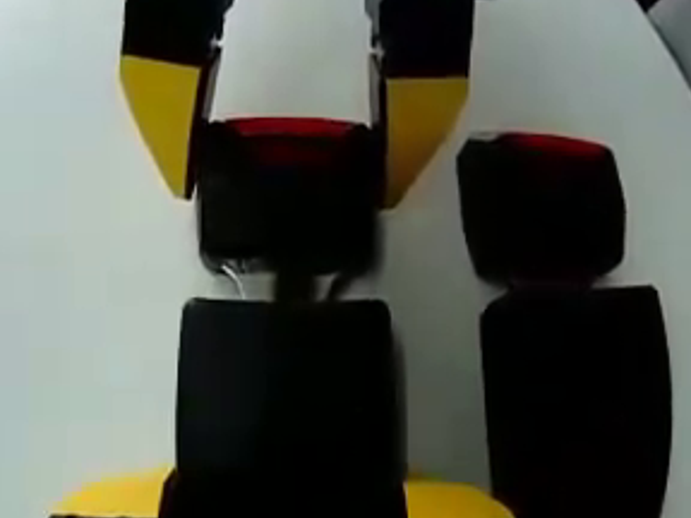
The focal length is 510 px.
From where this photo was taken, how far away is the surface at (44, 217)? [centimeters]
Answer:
14.3 cm.
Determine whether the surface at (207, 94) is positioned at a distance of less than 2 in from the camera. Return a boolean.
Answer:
False
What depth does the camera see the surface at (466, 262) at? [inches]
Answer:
6.1 in.
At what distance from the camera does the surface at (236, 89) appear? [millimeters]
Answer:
173 mm.
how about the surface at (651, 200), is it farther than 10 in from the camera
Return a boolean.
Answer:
False
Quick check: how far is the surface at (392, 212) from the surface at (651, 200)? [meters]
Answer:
0.110 m.
